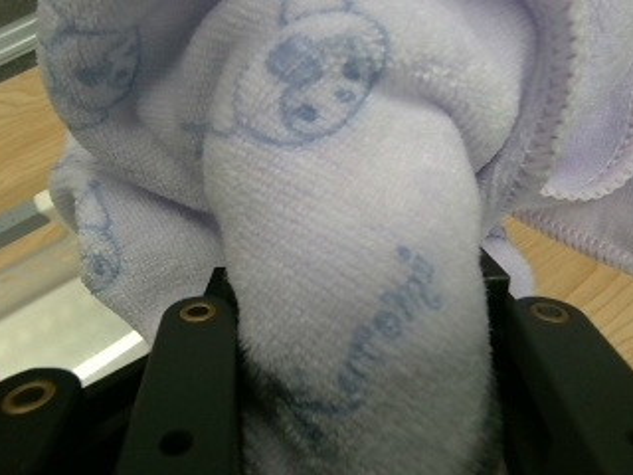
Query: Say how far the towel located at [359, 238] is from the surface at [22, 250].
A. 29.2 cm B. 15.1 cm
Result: A
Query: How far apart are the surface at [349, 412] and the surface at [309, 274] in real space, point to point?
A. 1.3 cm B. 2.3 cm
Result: B
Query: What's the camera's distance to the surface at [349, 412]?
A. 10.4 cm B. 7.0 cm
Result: B
